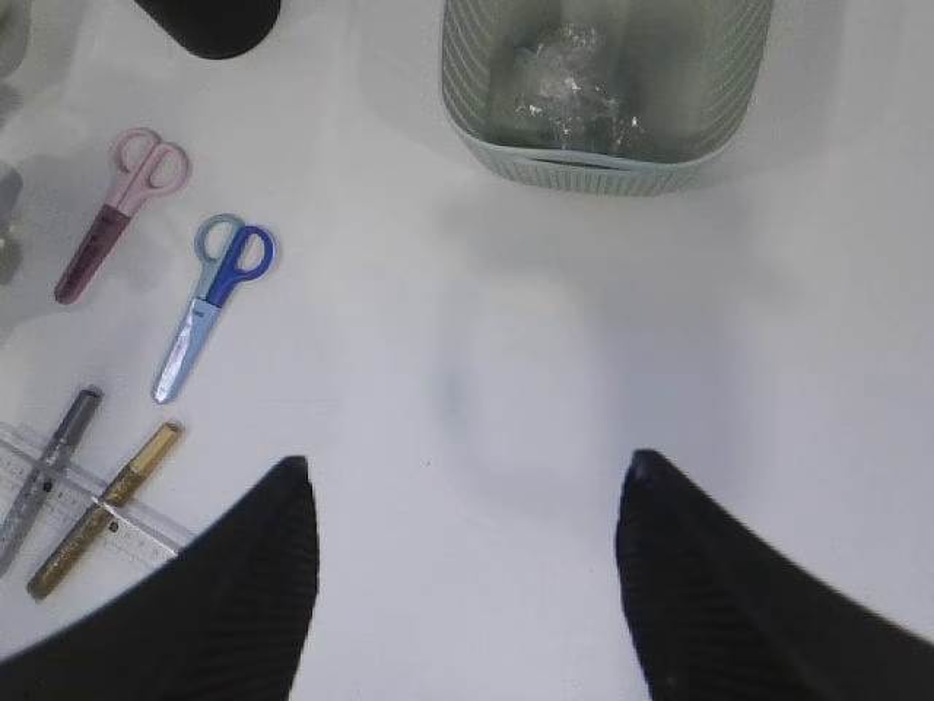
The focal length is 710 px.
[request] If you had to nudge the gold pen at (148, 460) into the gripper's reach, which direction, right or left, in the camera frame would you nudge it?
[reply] right
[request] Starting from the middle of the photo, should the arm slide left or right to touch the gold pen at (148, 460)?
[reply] left
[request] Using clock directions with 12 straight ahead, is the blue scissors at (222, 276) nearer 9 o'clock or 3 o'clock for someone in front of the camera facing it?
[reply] 3 o'clock
